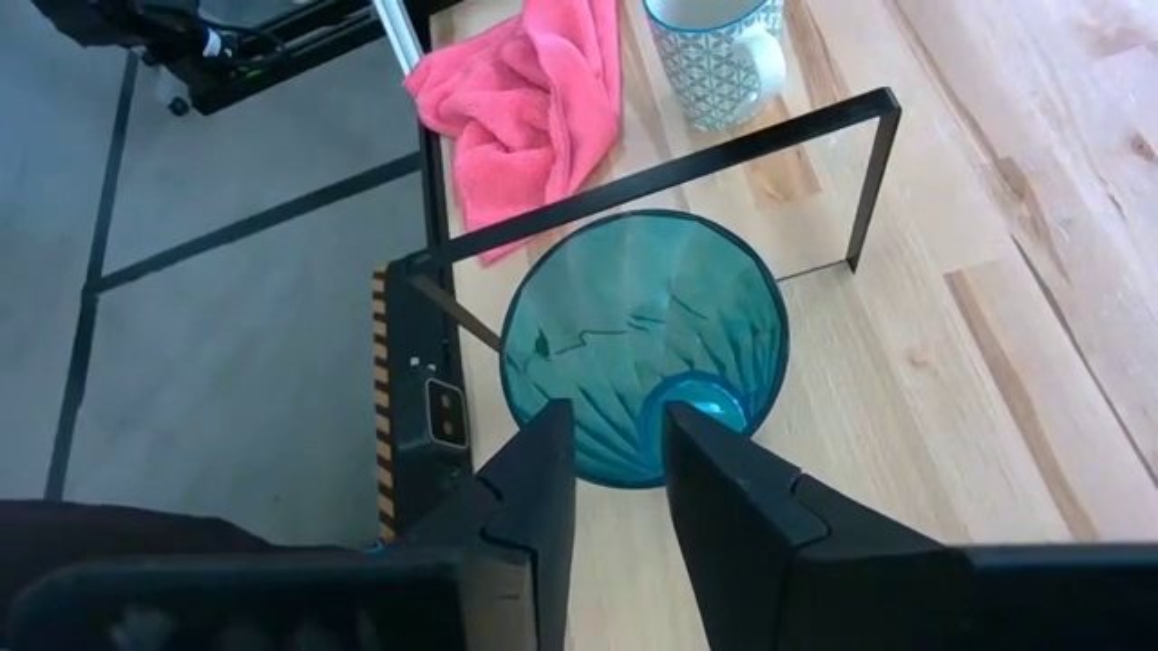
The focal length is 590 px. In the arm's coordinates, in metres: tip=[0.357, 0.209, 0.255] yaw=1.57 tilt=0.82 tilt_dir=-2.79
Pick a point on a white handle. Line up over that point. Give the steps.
White handle: pixel (757, 47)
Going straight down, the gripper lands at: (755, 522)
Offset right in the picture ~ 0.037 m
Offset up in the picture ~ 0.254 m
Picture right, in the arm's axes = (cos(yaw), sin(yaw)) = (cos(1.57), sin(1.57)) = (0.001, 1.000)
Picture up, in the arm's axes = (-sin(yaw), cos(yaw)) = (-1.000, 0.001)
Move = offset right * picture right + offset up * picture up = 0.037 * (0.001, 1.000) + 0.254 * (-1.000, 0.001) = (-0.254, 0.037) m
Target = tip + move = (0.357, 0.209) + (-0.254, 0.037) = (0.103, 0.246) m
Distance to move = sqrt((-0.254)**2 + 0.037**2) = 0.257 m
Lined up before moving (within 0.02 m)? 0.257 >= 0.02, so no
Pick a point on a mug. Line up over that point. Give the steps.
Mug: pixel (721, 55)
Going straight down, the gripper lands at: (755, 522)
Offset right in the picture ~ 0.016 m (measured parallel to the ground, though from here the point appears left of the landing spot)
Offset up in the picture ~ 0.261 m
Picture right, in the arm's axes = (cos(yaw), sin(yaw)) = (cos(1.57), sin(1.57)) = (0.001, 1.000)
Picture up, in the arm's axes = (-sin(yaw), cos(yaw)) = (-1.000, 0.001)
Move = offset right * picture right + offset up * picture up = 0.016 * (0.001, 1.000) + 0.261 * (-1.000, 0.001) = (-0.261, 0.016) m
Target = tip + move = (0.357, 0.209) + (-0.261, 0.016) = (0.096, 0.225) m
Distance to move = sqrt((-0.261)**2 + 0.016**2) = 0.261 m
Lined up before moving (within 0.02 m)? 0.261 >= 0.02, so no
